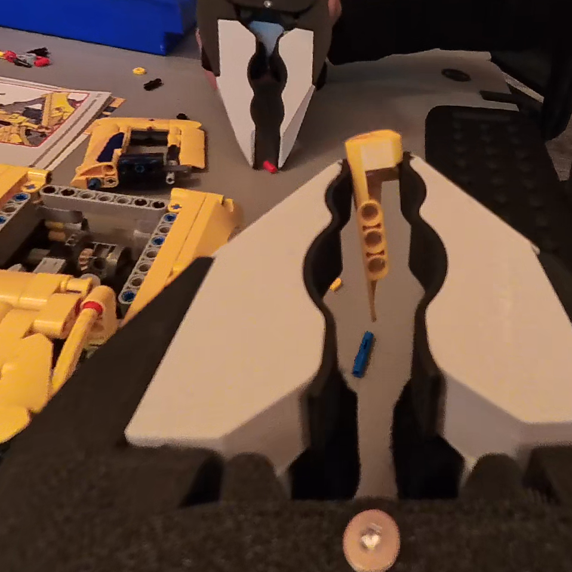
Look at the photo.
### Which one is more in the foreground, the yellow beam near <371, 230> or the surface at <167, 225>?
yellow beam near <371, 230>

### Which one is more in the foreground, the surface at <523, 211> or the surface at <481, 479>?
surface at <481, 479>

### Which one is more in the foreground, the surface at <517, 209> or the surface at <274, 165>?
surface at <517, 209>

### How much distance lies between the yellow beam near <371, 230> and the surface at <274, 165>, point to point, in inches? Just the number.
8.9

### What's the camera's distance to the surface at <458, 195>, in inches? Just the number.
4.1

### Give me the depth of the surface at <365, 168>. Use inches. Just the number.
4.9

